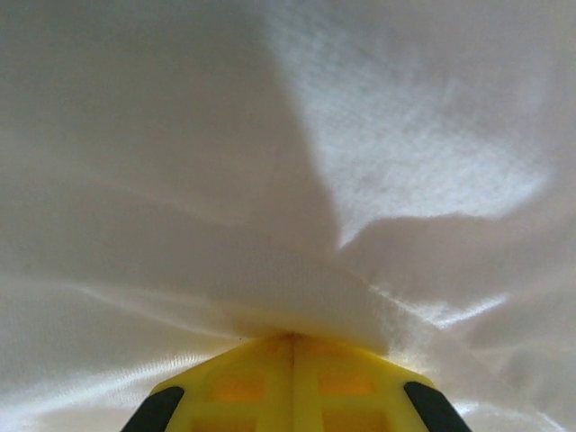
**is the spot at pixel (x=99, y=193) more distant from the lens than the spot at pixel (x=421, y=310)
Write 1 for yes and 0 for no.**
0

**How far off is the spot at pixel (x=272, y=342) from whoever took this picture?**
about 8.1 cm

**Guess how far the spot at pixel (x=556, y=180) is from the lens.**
about 6.8 cm

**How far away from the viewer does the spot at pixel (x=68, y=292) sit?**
about 7.7 cm

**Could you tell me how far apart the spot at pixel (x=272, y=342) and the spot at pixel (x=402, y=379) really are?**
about 2.9 cm

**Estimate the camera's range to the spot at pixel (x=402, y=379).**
about 6.5 cm

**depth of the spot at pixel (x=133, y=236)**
about 7.0 cm

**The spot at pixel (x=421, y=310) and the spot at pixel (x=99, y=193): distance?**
about 7.7 cm

